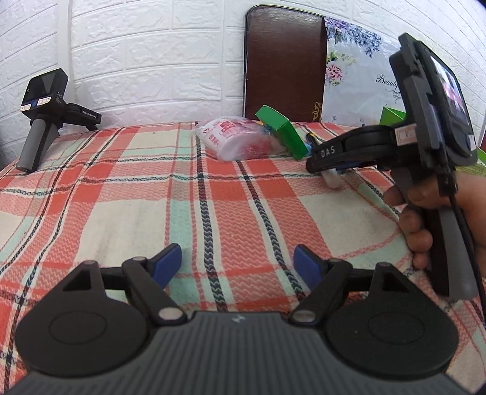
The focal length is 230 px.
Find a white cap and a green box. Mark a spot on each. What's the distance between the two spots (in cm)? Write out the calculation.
White cap: at (333, 179), depth ≈ 23.3 cm
Green box: at (282, 134), depth ≈ 24.8 cm
Gap in the image plane ≈ 7.5 cm
Depth gap = 24.8 - 23.3 = 1.5 cm
Distance = √(gap in the image plane² + depth gap²) = √(7.5² + 1.5²) = 7.6 cm
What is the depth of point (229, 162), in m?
0.274
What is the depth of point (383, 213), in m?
0.196
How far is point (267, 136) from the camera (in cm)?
27.4
